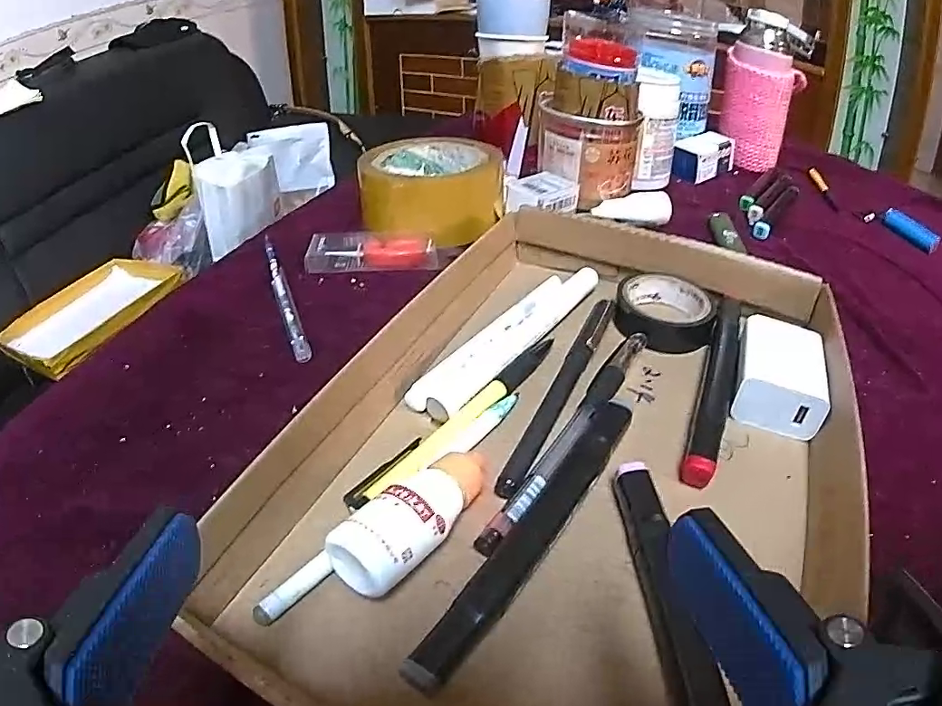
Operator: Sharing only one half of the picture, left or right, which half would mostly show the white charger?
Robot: right
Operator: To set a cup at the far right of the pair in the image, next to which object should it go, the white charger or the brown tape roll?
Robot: the white charger
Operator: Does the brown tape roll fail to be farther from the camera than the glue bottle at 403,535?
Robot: no
